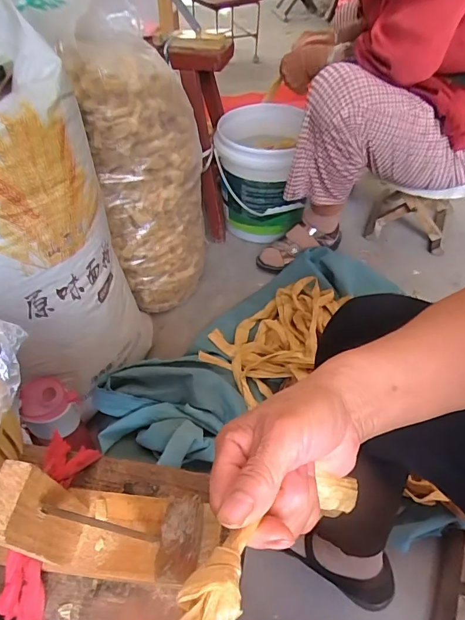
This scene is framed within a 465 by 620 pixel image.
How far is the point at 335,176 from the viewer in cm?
85.5

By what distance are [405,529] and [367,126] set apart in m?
0.672

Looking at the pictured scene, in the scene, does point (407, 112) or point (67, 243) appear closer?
point (67, 243)

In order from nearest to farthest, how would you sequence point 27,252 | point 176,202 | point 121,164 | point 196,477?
point 196,477, point 27,252, point 121,164, point 176,202

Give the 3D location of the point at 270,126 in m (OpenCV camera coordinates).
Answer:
(0.096, -0.470, 1.129)

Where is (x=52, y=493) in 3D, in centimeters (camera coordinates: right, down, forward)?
(-11.6, 11.8, 25.5)

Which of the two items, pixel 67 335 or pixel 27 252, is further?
pixel 67 335

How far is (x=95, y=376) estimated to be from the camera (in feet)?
2.265

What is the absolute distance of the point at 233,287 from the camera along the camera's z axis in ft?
3.442

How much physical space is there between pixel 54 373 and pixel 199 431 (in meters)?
0.258

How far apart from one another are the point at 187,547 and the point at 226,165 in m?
0.922

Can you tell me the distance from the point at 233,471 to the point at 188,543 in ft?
0.344

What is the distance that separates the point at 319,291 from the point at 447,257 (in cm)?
40.3

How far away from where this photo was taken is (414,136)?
82.2cm

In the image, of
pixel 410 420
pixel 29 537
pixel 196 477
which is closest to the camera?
pixel 29 537

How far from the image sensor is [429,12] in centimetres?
66.8

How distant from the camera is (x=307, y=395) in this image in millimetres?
243

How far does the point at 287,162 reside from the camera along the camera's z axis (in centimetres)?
99.1

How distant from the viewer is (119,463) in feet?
1.181

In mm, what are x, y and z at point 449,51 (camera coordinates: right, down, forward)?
(363, -429, 751)

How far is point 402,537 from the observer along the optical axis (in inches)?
23.88

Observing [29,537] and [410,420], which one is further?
[410,420]

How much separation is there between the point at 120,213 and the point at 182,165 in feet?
0.493
